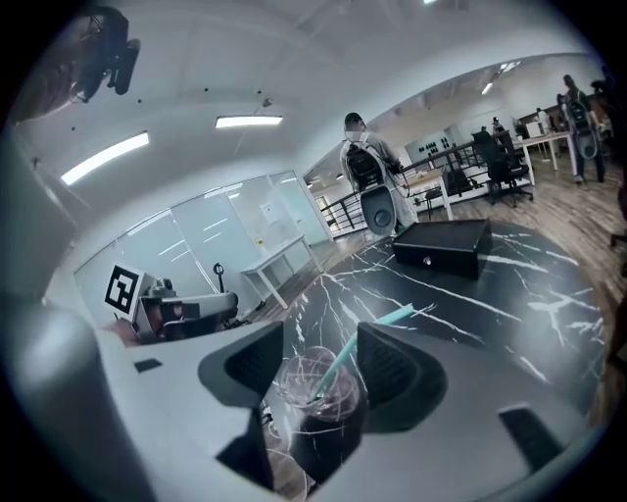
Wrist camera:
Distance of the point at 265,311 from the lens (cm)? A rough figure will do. 234 centimeters.
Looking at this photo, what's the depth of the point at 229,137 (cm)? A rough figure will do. 262 centimeters.
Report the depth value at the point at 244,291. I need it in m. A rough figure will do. 2.59 meters.
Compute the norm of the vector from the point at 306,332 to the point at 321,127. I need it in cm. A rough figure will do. 418 centimeters.
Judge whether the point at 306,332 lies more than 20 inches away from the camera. No.
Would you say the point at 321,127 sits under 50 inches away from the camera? No.
